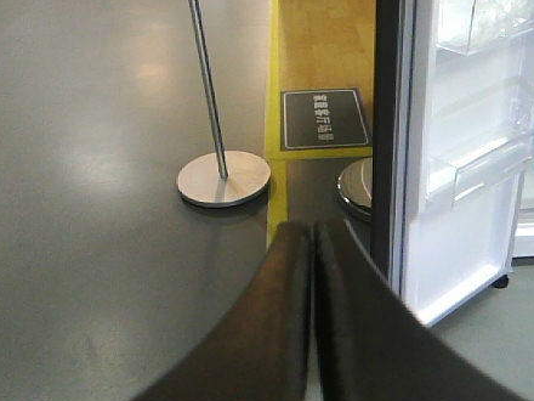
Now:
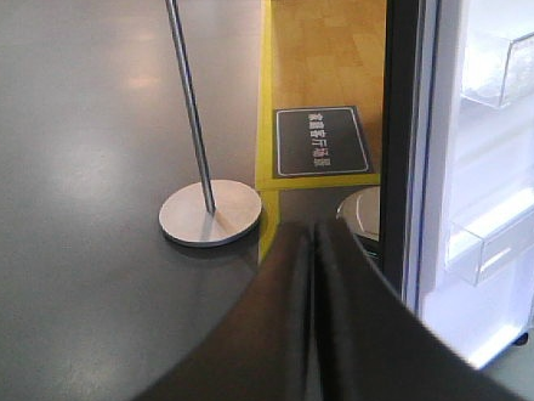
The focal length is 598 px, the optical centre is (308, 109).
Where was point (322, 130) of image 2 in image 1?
[326, 109]
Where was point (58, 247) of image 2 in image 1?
[86, 208]
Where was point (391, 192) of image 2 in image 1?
[380, 133]
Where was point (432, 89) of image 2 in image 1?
[413, 41]
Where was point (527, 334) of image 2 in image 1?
[506, 278]
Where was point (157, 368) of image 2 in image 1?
[177, 306]
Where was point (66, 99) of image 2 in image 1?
[87, 82]
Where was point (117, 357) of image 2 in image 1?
[142, 297]
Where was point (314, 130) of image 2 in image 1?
[319, 109]
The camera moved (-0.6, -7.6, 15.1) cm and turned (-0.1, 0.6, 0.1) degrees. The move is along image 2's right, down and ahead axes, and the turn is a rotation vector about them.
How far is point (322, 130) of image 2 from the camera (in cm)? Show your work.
Same point in image 1: (326, 109)
Lens distortion: small
Corrected for the turn = (326, 109) rotated by (0.1, -0.6, -0.1) degrees = (320, 108)
Parallax in y = 108 − 130 = -22 px
Pixels from centre = 108 − 109 = -1 px
Depth = (focal length × move down − pixels from centre × move ahead) ÷ parallax = (598 × (-7.6) − (-1) × 15.1) ÷ (-22) = (-4544.8 − (-15.1)) ÷ (-22) = -4529.7 ÷ (-22) = 205.9 cm
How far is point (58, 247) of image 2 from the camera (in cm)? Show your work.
Same point in image 1: (86, 208)
Lens distortion: small
Corrected for the turn = (86, 208) rotated by (0.1, -0.6, -0.1) degrees = (79, 208)
Parallax in y = 208 − 247 = -39 px
Pixels from centre = 208 − 109 = 99 px
Depth = (focal length × move down − pixels from centre × move ahead) ÷ parallax = (598 × (-7.6) − 99 × 15.1) ÷ (-39) = (-4544.8 − 1494.9) ÷ (-39) = -6039.7 ÷ (-39) = 154.9 cm
